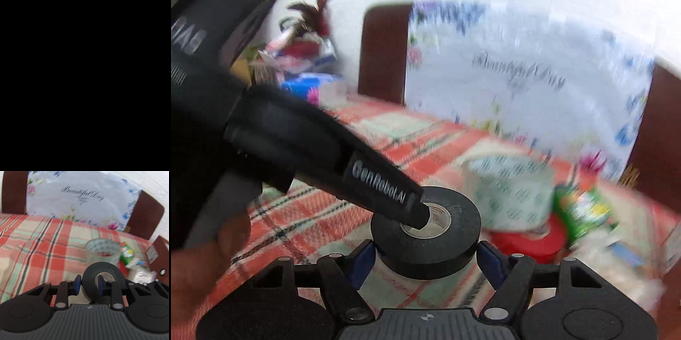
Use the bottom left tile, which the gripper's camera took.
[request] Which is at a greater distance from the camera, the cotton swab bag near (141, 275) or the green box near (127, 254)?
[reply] The green box
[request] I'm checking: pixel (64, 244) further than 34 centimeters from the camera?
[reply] No
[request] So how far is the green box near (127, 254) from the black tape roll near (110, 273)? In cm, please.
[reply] 15.2 centimeters
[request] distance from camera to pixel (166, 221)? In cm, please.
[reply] 41.9 centimeters
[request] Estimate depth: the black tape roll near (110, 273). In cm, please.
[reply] 14.2 centimeters
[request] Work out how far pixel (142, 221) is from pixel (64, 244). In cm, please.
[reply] 40.3 centimeters
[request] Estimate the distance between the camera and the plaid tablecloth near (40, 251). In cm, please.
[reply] 22.8 centimeters
